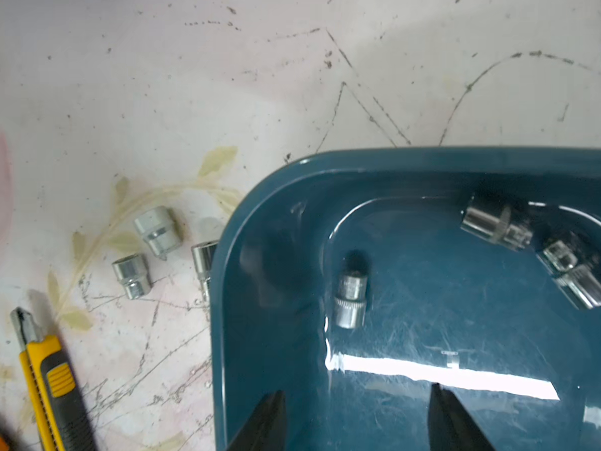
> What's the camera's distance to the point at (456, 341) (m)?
Maybe 0.148 m.
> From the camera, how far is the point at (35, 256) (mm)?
About 279 mm from the camera.
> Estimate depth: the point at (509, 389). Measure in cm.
Depth: 14.0 cm.
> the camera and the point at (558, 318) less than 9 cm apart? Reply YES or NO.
NO
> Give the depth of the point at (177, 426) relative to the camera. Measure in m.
About 0.246 m from the camera.
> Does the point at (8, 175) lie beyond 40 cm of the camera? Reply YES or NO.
NO
